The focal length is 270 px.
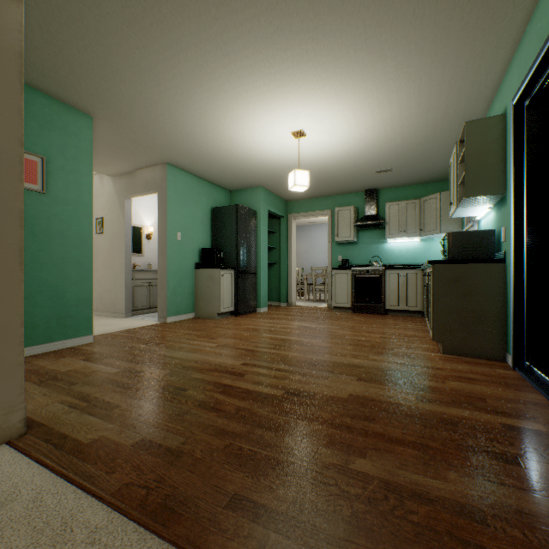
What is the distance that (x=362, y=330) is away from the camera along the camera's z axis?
368cm

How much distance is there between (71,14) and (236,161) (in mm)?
2533

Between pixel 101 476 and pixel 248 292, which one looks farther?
pixel 248 292

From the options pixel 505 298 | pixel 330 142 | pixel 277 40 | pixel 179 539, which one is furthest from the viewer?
pixel 330 142

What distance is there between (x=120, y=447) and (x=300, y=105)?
124 inches

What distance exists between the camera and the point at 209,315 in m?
4.68

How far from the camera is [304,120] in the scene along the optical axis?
312cm

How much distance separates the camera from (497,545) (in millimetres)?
764

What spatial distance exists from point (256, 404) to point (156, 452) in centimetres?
59

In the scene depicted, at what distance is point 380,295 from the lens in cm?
509

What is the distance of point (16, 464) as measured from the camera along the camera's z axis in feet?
3.57

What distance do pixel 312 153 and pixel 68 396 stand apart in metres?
3.86

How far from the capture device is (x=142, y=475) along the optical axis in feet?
3.37

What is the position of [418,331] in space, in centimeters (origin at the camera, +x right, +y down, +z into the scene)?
(190, 75, 362)

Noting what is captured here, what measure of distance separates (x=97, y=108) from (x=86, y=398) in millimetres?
2880

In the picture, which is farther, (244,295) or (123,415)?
(244,295)

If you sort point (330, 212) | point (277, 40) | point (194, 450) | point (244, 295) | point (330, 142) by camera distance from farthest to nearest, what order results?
point (330, 212), point (244, 295), point (330, 142), point (277, 40), point (194, 450)

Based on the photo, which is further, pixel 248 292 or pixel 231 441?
pixel 248 292

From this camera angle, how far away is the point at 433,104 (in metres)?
2.82

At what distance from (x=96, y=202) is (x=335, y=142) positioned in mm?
4415

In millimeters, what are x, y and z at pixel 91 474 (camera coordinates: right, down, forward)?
(-689, 753, 1032)

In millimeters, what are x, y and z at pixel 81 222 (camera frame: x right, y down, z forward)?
(-2072, -558, 2953)

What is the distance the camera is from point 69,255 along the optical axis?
9.32 feet
